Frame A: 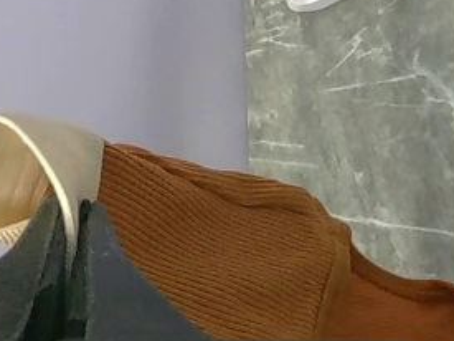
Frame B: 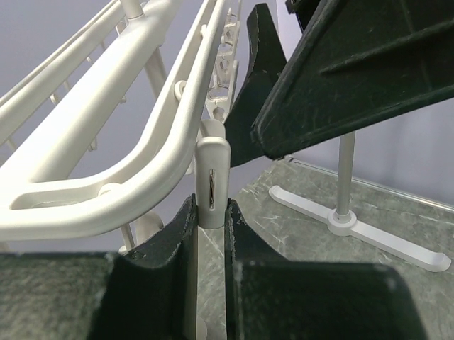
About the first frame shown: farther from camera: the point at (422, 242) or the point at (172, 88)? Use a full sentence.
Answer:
Looking at the point at (422, 242) and the point at (172, 88), the one further back is the point at (172, 88).
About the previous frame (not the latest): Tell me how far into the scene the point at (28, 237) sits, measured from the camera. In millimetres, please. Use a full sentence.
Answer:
From the lens, the point at (28, 237) is about 114 millimeters away.
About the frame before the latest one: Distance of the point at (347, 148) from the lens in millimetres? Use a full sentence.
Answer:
Looking through the camera, the point at (347, 148) is about 575 millimeters away.
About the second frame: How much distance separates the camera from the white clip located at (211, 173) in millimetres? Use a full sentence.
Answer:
The depth of the white clip located at (211, 173) is 116 millimeters.
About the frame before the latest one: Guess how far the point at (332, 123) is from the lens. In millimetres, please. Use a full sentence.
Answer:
Measured from the camera, the point at (332, 123) is 591 millimeters away.
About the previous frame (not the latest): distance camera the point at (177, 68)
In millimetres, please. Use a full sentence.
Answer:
The distance from the camera to the point at (177, 68) is 645 millimeters.
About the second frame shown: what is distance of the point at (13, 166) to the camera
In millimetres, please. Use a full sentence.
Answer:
The z-distance from the camera to the point at (13, 166) is 112 millimeters.
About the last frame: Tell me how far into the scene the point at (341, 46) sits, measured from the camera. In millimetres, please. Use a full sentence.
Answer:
The camera sees the point at (341, 46) at a depth of 96 millimeters.
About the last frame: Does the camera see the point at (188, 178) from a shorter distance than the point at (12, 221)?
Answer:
no
